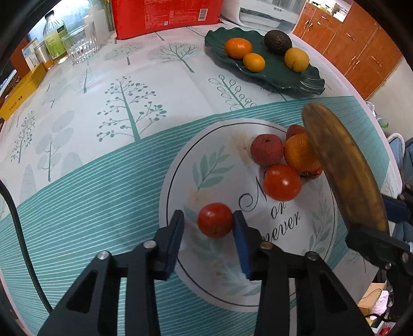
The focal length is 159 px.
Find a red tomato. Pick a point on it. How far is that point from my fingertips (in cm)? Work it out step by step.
Where the fingertips would meet: pixel (205, 216), depth ≈ 13.1 cm
Red tomato: pixel (215, 223), depth ≈ 10.7 cm
Forward = object depth - fingertip depth = 10.7 - 13.1 = -2.4 cm
Right of the fingertips ≈ 0.8 cm
Down from the fingertips ≈ -0.1 cm
Distance = sqrt(forward^2 + right^2 + down^2) = sqrt((-2.4)^2 + 0.8^2 + (-0.1)^2) = 2.5 cm
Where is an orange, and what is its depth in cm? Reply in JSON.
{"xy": [300, 155], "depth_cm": 11.3}
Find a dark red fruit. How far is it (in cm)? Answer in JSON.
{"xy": [267, 151], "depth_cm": 12.9}
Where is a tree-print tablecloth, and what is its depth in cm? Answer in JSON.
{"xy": [124, 109], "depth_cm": 16.0}
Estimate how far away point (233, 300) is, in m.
0.106
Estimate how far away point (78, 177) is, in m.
0.127
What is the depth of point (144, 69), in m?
0.190
